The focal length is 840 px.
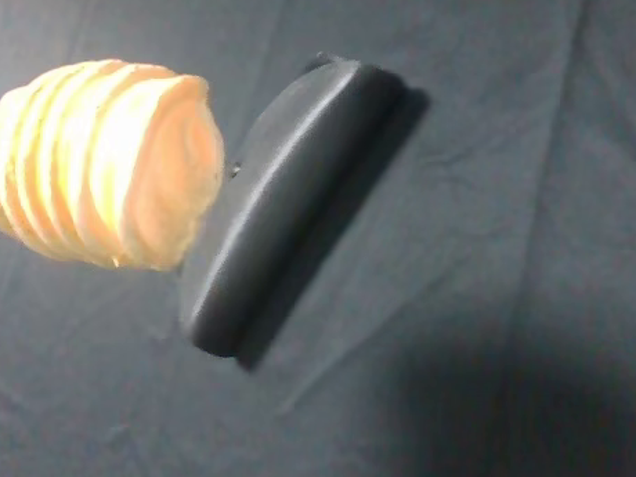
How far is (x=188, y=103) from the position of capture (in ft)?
0.771

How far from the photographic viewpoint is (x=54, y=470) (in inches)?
20.67

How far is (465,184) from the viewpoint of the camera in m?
0.413

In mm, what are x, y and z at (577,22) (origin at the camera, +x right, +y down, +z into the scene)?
(124, -103, 409)

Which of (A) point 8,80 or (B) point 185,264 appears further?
(A) point 8,80

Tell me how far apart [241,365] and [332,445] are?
0.245 ft

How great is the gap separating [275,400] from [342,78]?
0.554 ft

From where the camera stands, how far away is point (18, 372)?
573 mm

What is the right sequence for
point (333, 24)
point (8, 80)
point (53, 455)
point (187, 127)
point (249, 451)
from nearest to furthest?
point (187, 127)
point (249, 451)
point (333, 24)
point (53, 455)
point (8, 80)

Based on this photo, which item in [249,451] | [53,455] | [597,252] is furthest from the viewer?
[53,455]

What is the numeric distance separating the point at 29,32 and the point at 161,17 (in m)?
0.165

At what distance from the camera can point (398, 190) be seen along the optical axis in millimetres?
431

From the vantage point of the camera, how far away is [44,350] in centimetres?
56.3

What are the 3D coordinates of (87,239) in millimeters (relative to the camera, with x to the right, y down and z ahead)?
(-64, 0, 233)

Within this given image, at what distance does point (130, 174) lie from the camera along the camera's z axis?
0.221 m

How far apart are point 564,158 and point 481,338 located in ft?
0.298

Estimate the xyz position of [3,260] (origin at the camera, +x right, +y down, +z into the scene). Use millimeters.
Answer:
(-232, 16, 620)

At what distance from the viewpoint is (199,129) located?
0.240 metres

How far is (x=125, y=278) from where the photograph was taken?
1.769 ft

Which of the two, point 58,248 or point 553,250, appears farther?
point 553,250

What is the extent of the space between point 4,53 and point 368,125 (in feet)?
1.355

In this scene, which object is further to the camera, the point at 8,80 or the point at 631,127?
the point at 8,80

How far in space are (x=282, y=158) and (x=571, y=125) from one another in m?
0.140
